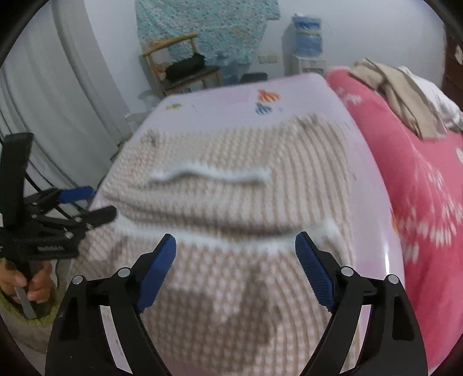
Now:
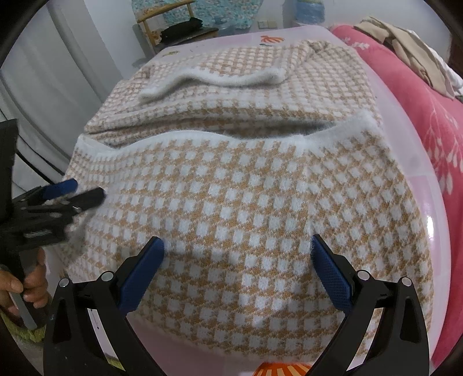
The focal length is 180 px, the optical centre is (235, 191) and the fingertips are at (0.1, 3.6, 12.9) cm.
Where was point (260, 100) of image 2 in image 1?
[246, 212]
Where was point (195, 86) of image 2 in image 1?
[195, 179]
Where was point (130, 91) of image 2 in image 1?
[139, 161]
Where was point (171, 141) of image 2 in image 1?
[181, 242]
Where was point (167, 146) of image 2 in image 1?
[179, 245]
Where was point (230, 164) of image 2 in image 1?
[223, 264]
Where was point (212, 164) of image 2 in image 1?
[209, 264]
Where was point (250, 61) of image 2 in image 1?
[243, 150]
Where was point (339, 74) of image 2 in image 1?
[320, 162]
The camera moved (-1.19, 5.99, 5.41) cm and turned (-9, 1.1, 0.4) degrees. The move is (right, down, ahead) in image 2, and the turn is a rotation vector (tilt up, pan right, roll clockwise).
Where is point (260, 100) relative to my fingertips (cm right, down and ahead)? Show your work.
Match in image 1: (246, 212)
Lens distortion: too large to triangulate
Depth: about 12.5 cm
Right of the camera: about 1.9 cm
Down from the camera: about -7.0 cm
From the fingertips = (right, down, depth) - fingertips = (1.9, -7.0, 12.5) - (0.1, 3.6, 12.9) = (1.8, -10.6, -0.4) cm
Between the fingers? no
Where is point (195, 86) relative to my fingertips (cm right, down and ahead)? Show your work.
Match in image 1: (195, 179)
Lens distortion: too large to triangulate
Depth: about 15.6 cm
Right of the camera: about -4.1 cm
Down from the camera: about -10.6 cm
From the fingertips = (right, down, depth) - fingertips = (-4.1, -10.6, 15.6) - (0.1, 3.6, 12.9) = (-4.2, -14.2, 2.7) cm
Between the fingers? no
